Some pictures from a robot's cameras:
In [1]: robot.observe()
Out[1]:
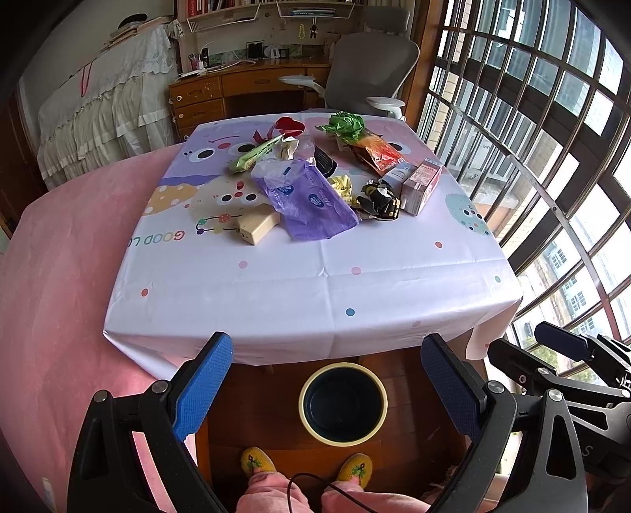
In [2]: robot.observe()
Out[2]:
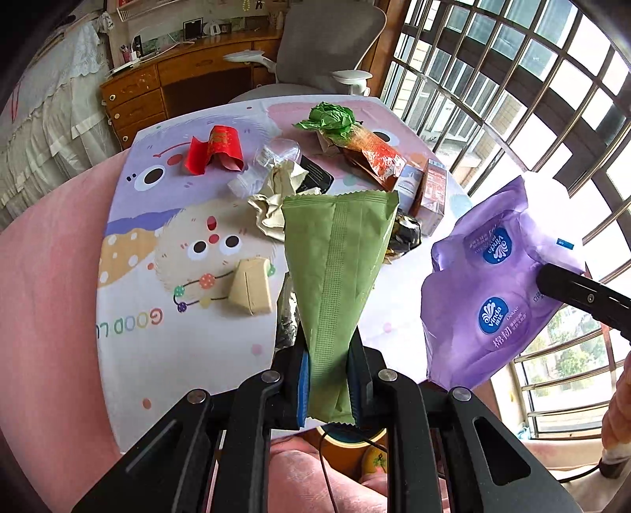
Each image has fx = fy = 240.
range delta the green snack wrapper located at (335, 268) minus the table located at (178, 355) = -5 inches
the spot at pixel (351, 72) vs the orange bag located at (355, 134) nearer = the orange bag located at (355, 134)
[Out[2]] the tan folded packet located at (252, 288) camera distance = 10 inches
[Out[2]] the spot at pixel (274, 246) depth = 12 inches
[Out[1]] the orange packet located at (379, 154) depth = 18 inches
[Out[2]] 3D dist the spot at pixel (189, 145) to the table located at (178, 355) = 16 inches
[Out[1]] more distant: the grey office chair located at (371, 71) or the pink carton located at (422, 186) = the grey office chair
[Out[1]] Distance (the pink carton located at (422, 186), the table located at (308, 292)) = 10 inches
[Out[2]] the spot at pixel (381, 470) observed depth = 25 inches
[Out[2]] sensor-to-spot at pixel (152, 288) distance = 10 inches
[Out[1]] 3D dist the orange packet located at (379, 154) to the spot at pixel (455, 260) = 10 inches
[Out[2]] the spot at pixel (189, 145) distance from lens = 15 inches
